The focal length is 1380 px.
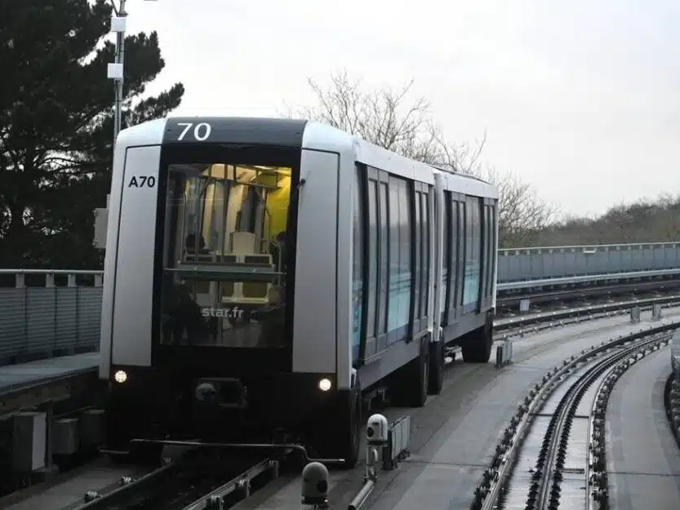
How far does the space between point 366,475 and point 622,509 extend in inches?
97.4

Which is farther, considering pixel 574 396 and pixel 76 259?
pixel 76 259

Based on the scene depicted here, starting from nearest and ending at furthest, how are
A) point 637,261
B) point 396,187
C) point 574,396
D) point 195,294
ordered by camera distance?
point 195,294 < point 396,187 < point 574,396 < point 637,261

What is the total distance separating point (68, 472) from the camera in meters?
14.5

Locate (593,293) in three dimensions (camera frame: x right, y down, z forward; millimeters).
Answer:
(9798, 1486, 53163)

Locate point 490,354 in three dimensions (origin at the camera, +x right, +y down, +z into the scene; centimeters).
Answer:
(326, 216, 2988)

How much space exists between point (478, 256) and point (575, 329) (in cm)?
1519

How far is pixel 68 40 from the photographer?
1772 inches

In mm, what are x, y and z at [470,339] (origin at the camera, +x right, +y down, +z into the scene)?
(2715, 1765, 28638)

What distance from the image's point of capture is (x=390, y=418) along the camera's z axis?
62.3ft

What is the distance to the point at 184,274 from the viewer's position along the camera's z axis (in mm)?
13386

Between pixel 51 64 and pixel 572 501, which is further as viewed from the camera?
pixel 51 64

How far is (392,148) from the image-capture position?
6442cm

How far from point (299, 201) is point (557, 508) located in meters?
3.81

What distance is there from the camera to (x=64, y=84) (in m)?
42.8

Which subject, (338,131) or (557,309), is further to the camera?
(557,309)

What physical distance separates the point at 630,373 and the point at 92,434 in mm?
15859

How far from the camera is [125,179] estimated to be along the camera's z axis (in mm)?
13508

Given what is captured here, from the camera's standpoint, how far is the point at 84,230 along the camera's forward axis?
41670mm

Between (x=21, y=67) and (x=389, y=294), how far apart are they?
97.1 ft

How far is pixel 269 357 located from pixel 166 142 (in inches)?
90.0

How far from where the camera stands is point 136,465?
48.0 feet

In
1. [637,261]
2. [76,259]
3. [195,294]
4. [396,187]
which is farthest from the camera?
[637,261]
